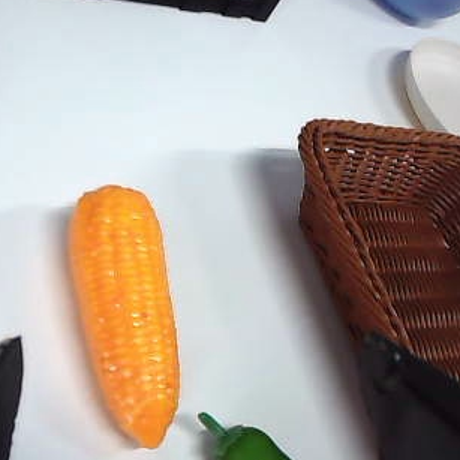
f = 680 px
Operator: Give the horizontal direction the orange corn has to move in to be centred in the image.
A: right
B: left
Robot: A
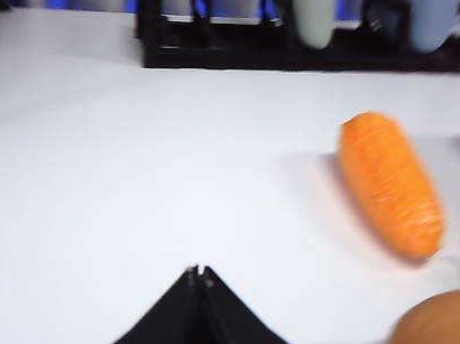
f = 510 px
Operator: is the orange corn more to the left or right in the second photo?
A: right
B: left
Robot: A
